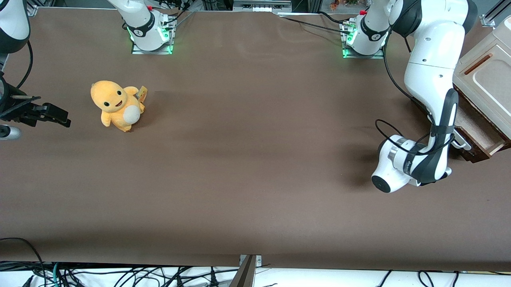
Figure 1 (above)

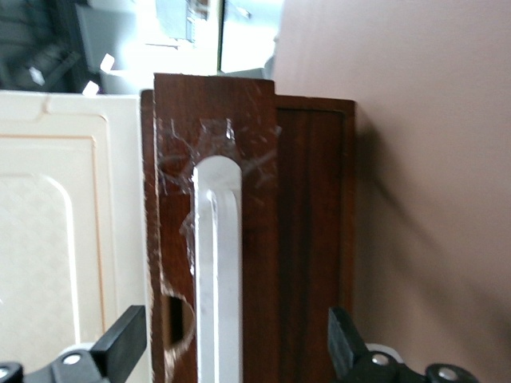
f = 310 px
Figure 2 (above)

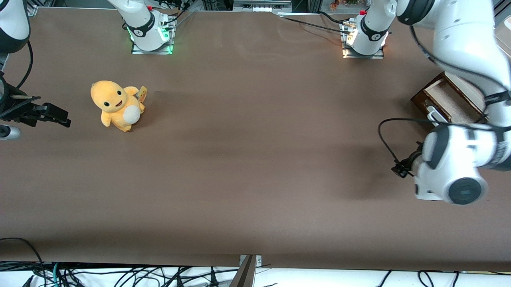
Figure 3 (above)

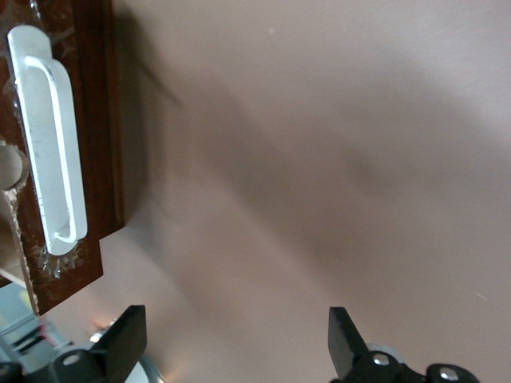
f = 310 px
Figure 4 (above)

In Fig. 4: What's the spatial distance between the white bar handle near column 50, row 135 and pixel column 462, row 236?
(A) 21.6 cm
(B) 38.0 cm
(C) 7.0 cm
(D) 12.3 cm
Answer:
B
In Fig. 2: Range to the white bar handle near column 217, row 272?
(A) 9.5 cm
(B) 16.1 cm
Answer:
B
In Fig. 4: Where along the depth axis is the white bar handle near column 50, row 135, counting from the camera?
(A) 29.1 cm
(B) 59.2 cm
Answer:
A
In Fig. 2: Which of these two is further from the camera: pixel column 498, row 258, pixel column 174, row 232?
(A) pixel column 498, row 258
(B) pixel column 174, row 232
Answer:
B
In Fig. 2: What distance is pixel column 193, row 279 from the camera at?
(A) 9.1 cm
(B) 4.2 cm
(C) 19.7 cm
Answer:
C
